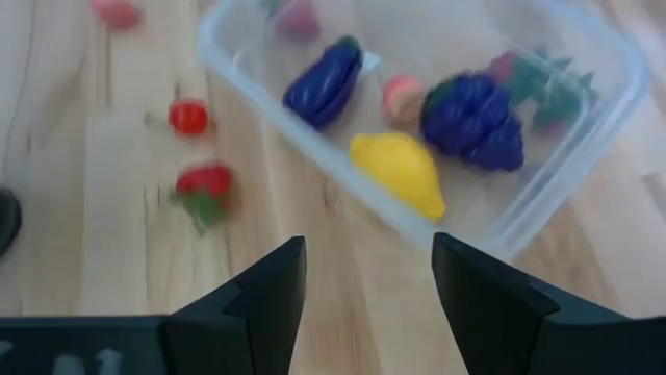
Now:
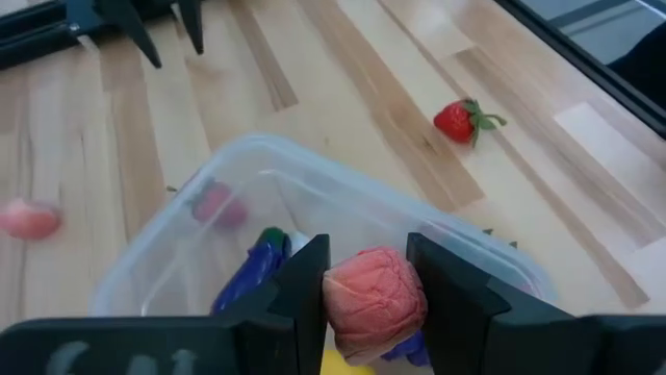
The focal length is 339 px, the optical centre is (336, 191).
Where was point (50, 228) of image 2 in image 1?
[131, 20]
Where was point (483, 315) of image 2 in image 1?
on the gripper
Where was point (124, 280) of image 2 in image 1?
[225, 13]
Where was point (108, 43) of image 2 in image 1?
out of view
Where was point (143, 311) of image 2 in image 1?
[235, 53]
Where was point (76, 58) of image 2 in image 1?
out of view
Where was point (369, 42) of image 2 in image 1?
out of view
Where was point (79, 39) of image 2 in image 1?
out of view
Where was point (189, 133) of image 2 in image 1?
out of view
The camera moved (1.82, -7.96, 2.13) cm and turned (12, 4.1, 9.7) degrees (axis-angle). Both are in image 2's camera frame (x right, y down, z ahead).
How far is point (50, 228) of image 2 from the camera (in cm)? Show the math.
In image 1: (131, 20)
Lens distortion: small
Without the rotation = (131, 20) rotated by (-12, -4.1, -9.7) degrees = (92, 132)
Parallax in y = 132 - 228 = -96 px
Pixels from centre = 132 - 191 = -59 px
Depth = (focal length * move down - pixels from centre * move ahead) / parallax = (339 * (-7.96) - (-59) * 2.13) / (-96) = (-2698.44 - (-125.67)) / (-96) = -2572.77 / (-96) = 26.8 cm
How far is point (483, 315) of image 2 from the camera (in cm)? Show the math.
In image 1: it moves with the camera, so can't triangulate
Estimated depth: about 6.0 cm
